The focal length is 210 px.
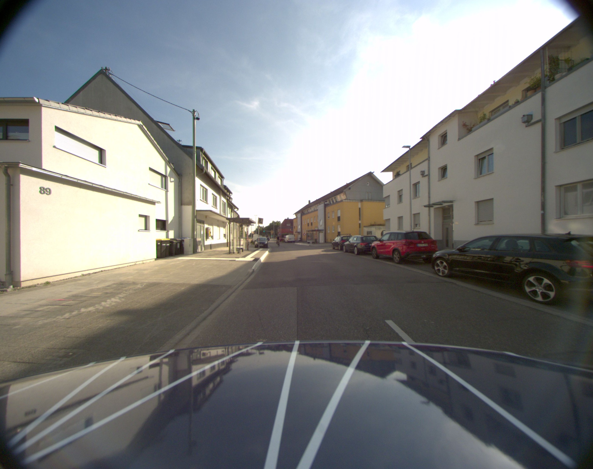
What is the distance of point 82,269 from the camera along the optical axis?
22.9ft

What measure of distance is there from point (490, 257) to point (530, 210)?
7.18 metres

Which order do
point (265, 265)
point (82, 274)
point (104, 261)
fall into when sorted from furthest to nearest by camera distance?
point (265, 265) → point (104, 261) → point (82, 274)

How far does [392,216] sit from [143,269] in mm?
22803

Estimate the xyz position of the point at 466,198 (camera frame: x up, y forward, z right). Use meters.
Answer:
(2.36, 12.97, 10.54)

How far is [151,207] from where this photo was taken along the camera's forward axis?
1060 centimetres

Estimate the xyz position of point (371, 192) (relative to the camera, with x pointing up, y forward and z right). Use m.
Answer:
(8.00, 37.98, 13.40)

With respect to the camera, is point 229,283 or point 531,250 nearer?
point 531,250

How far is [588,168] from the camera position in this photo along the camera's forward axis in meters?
7.50

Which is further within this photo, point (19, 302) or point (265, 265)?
point (265, 265)

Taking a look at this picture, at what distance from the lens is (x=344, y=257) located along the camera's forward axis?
47.5ft

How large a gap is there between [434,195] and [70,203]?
66.6ft

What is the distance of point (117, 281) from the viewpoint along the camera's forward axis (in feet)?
22.6

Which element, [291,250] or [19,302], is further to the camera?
[291,250]

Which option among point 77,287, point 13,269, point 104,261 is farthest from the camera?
point 104,261

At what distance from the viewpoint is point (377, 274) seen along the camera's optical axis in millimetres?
7896

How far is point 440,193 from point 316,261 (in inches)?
432

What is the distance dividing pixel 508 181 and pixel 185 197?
750 inches

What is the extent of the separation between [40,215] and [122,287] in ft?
9.41

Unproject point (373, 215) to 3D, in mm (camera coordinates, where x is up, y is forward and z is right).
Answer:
(3808, 37023, 13435)

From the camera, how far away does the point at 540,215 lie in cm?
903

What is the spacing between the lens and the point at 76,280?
6.83 metres

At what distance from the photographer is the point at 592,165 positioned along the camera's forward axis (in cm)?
739
